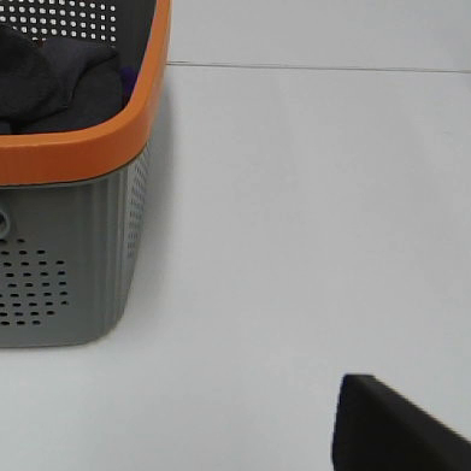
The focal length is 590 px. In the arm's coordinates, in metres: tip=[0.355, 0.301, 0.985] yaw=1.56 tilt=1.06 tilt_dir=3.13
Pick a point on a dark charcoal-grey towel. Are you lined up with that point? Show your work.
Dark charcoal-grey towel: at (11, 84)
Going straight down, the gripper lands: below the image
Error right in the image ≈ -0.101 m
Error up in the image ≈ 0.334 m
Image right, in the arm's axes = (cos(yaw), sin(yaw)) = (cos(1.56), sin(1.56)) = (0.011, 1.000)
Image up, in the arm's axes = (-sin(yaw), cos(yaw)) = (-1.000, 0.011)
Move = error right * image right + error up * image up = -0.101 * (0.011, 1.000) + 0.334 * (-1.000, 0.011) = (-0.335, -0.097) m
Target = tip + move = (0.355, 0.301) + (-0.335, -0.097) = (0.020, 0.204) m
Length of the move = sqrt((-0.335)^2 + (-0.097)^2) = 0.349 m
Lined up (within 0.02 m)? 0.349 >= 0.02, so no
